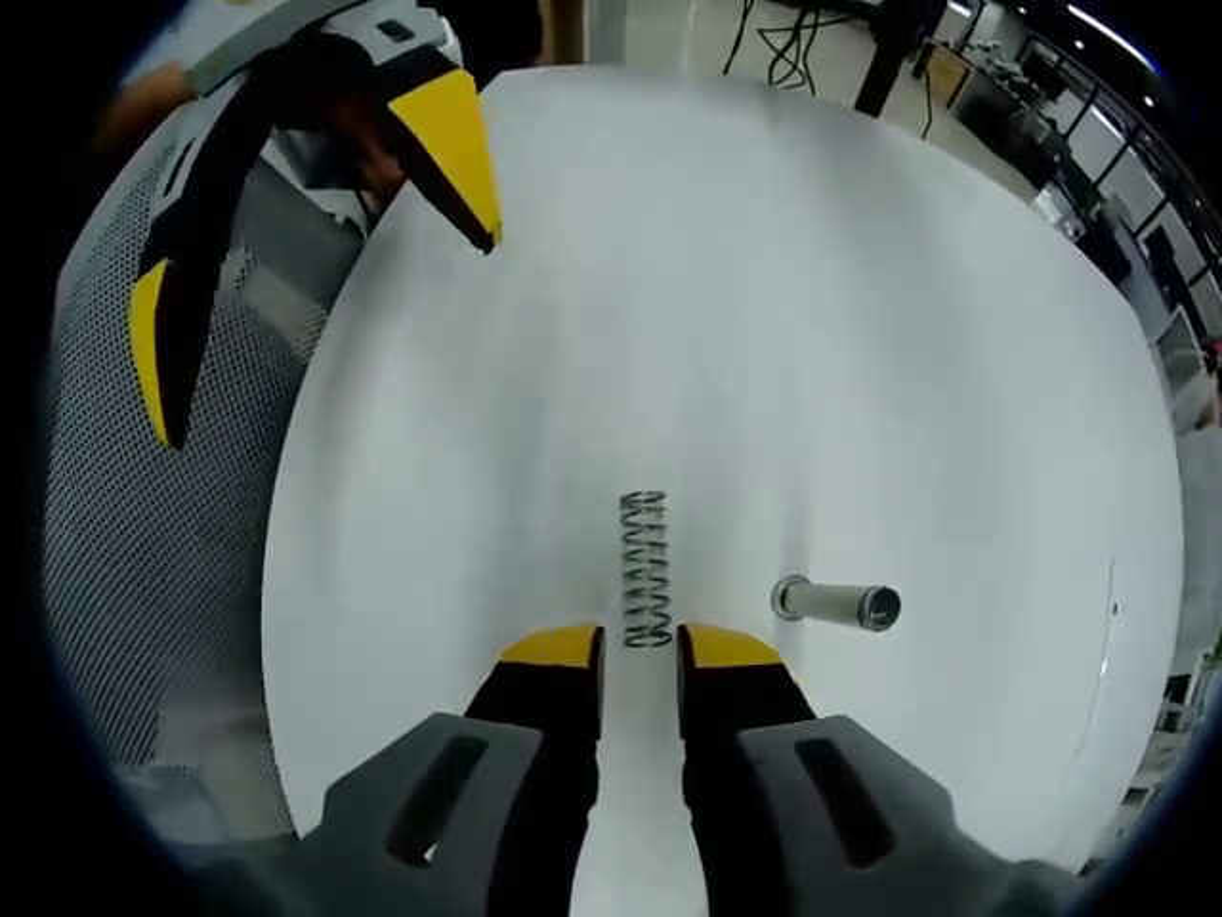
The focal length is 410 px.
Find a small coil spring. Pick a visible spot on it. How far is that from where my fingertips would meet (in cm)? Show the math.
Where the fingertips would meet: pixel (638, 638), depth ≈ 12.5 cm
Small coil spring: pixel (646, 583), depth ≈ 13.1 cm
Forward = object depth − fingertip depth = 13.1 − 12.5 = 0.6 cm
Right of the fingertips ≈ 0.2 cm
Down from the fingertips ≈ -1.8 cm
Straight-line distance = √(forward² + right² + down²) = √(0.6² + 0.2² + (-1.8)²) = 1.9 cm
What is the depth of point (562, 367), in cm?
15.5
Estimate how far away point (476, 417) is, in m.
0.148
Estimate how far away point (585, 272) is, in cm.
17.0
